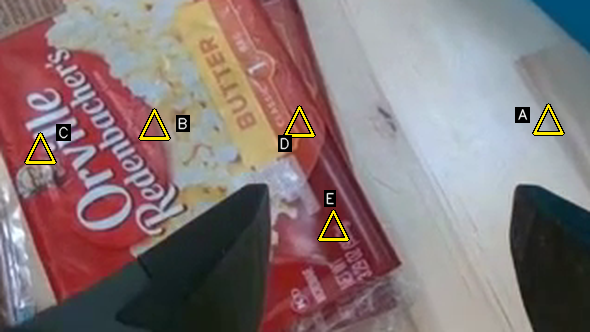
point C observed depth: 204 millimetres.
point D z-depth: 199 millimetres.
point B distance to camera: 203 millimetres.
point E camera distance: 197 millimetres.
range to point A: 217 millimetres.
